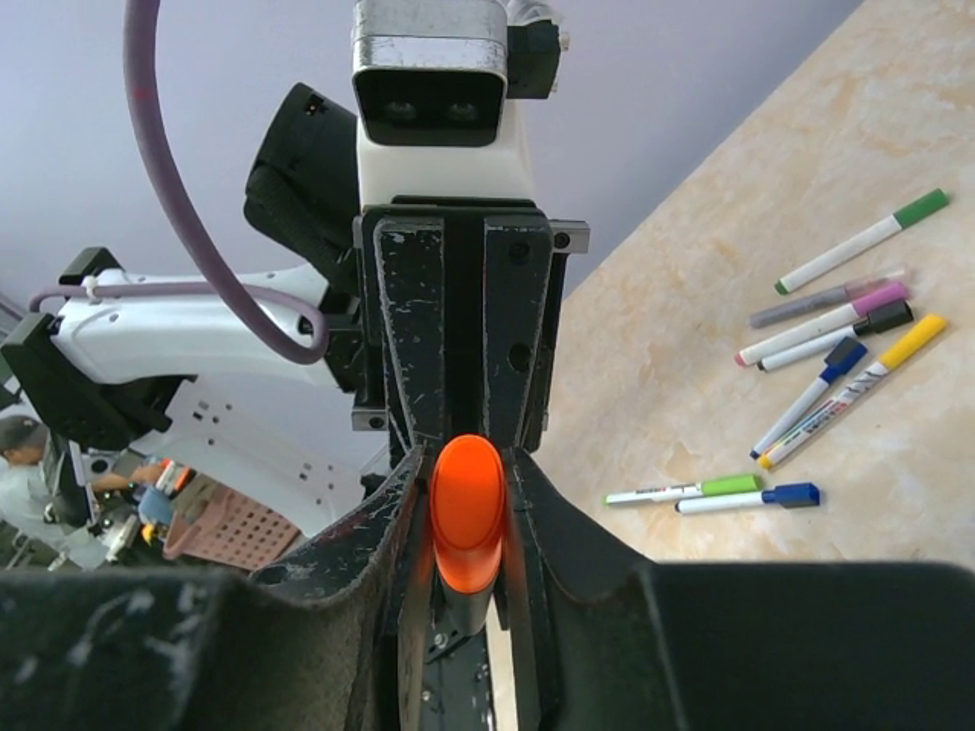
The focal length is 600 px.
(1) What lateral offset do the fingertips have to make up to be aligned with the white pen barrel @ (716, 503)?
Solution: Estimate: 167 mm to the right.
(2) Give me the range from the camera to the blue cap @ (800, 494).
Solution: About 371 mm from the camera.
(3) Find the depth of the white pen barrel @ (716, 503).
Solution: The white pen barrel @ (716, 503) sits about 422 mm away.
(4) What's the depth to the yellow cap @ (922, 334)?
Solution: It's roughly 364 mm from the lens.
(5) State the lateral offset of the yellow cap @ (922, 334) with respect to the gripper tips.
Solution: It's 273 mm to the right.
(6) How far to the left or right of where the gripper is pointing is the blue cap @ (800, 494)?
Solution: Something like 200 mm to the right.
